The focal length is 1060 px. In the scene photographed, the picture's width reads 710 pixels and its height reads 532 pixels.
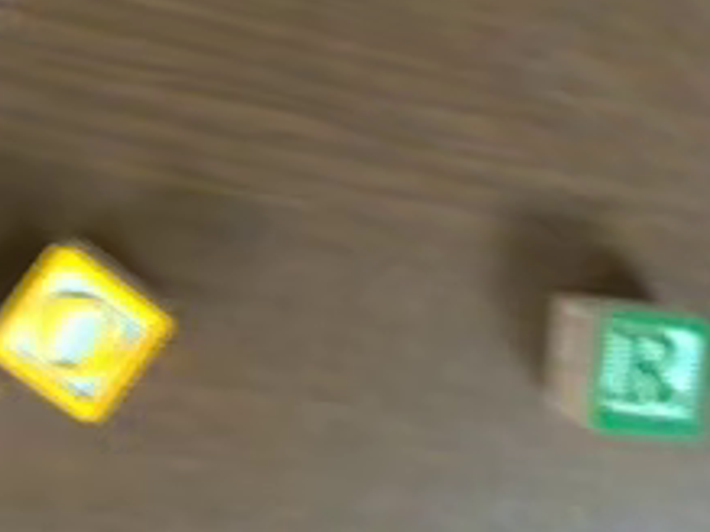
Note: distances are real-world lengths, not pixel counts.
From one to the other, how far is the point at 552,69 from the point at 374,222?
6.4cm

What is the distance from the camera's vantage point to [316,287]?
0.278 m

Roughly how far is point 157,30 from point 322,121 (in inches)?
1.88

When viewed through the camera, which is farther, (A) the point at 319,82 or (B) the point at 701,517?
(B) the point at 701,517

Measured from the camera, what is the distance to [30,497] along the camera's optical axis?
0.888 ft

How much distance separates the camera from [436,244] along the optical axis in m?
0.282

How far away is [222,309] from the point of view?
27.4 cm

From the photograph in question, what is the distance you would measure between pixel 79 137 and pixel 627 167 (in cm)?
14.6

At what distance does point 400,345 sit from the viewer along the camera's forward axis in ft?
0.928

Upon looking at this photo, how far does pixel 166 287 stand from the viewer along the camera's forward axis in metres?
0.271

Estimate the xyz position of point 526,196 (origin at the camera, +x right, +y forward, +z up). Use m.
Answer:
(0.046, 0.285, 0.019)

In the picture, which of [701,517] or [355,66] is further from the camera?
[701,517]

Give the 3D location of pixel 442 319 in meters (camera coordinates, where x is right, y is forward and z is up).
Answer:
(0.024, 0.284, -0.014)

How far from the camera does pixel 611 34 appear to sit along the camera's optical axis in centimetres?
28.6

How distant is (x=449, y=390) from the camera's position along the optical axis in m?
0.286

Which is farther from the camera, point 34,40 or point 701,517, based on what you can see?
point 701,517

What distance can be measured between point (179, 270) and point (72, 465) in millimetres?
57

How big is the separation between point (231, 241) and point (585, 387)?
0.320 feet

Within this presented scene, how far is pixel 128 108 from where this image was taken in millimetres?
266

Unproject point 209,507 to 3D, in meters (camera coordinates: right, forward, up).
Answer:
(-0.038, 0.278, -0.064)

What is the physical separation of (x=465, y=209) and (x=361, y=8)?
5.9 cm
